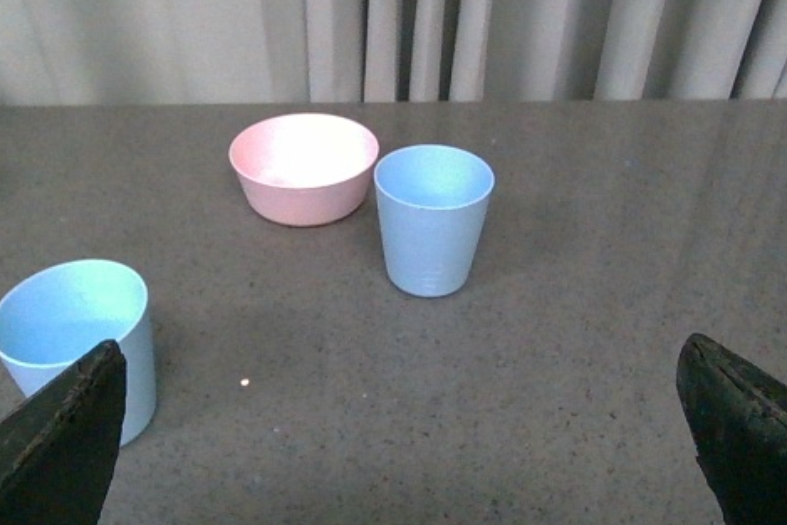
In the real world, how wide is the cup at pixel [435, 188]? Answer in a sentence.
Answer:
My estimate is 6.5 cm.
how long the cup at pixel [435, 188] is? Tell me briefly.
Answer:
Best guess, 10.2 cm.
